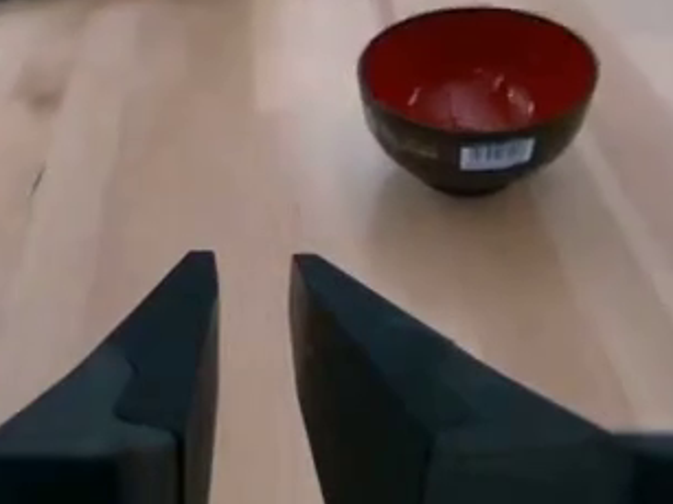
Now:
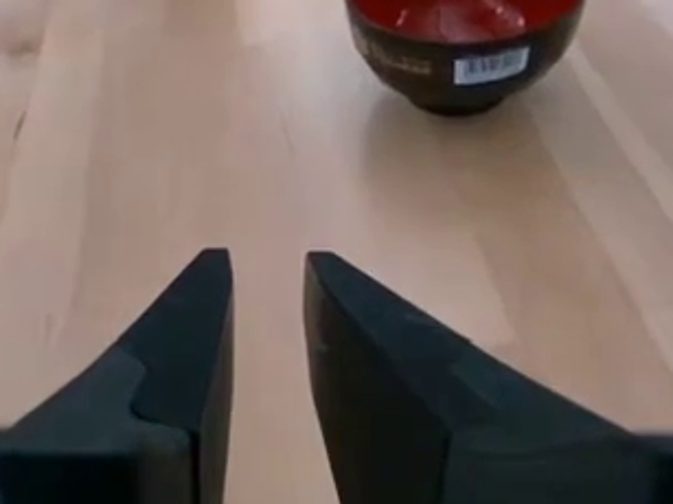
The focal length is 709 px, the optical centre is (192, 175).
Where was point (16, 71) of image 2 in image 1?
[38, 121]
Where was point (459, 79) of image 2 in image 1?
[464, 165]
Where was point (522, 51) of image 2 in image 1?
[527, 142]
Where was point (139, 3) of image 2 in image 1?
[162, 61]
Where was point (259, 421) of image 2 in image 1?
[248, 495]
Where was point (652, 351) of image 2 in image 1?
hidden
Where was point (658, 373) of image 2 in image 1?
hidden
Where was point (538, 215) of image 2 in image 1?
[537, 303]
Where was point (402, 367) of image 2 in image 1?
on the gripper
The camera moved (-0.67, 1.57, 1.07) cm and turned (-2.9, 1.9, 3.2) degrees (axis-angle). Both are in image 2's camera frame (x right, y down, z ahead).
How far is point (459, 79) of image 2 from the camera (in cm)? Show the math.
Match in image 1: (464, 165)
Lens distortion: small
Corrected for the turn = (464, 165) rotated by (2.9, -1.9, -3.2) degrees = (436, 115)
Disparity in y = 115 - 79 = 36 px
Pixels from centre = 115 - 175 = -60 px
Depth = (focal length * move down - pixels from centre * move ahead) / disparity = (709 * 1.57 - (-60) * 1.07) / 36 = (1113.13 - (-64.2)) / 36 = 1177.33 / 36 = 32.7 cm
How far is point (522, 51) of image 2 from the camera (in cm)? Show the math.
Match in image 1: (527, 142)
Lens distortion: small
Corrected for the turn = (527, 142) rotated by (2.9, -1.9, -3.2) degrees = (497, 89)
Disparity in y = 89 - 51 = 38 px
Pixels from centre = 89 - 175 = -86 px
Depth = (focal length * move down - pixels from centre * move ahead) / disparity = (709 * 1.57 - (-86) * 1.07) / 38 = (1113.13 - (-92.02)) / 38 = 1205.15 / 38 = 31.7 cm
